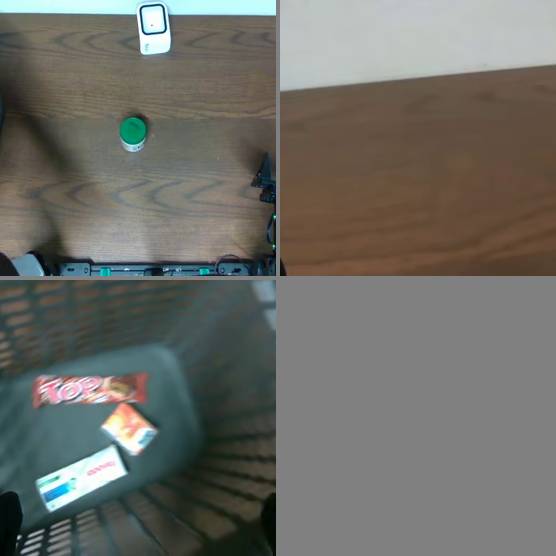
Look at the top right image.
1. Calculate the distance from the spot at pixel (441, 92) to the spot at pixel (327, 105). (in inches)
5.5 inches
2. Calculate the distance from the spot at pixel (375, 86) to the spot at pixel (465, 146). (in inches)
8.0 inches
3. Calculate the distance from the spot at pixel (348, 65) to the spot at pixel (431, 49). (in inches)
4.3 inches
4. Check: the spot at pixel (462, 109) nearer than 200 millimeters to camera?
nope
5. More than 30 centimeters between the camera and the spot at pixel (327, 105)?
yep
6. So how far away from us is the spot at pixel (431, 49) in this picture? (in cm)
58.6 centimeters
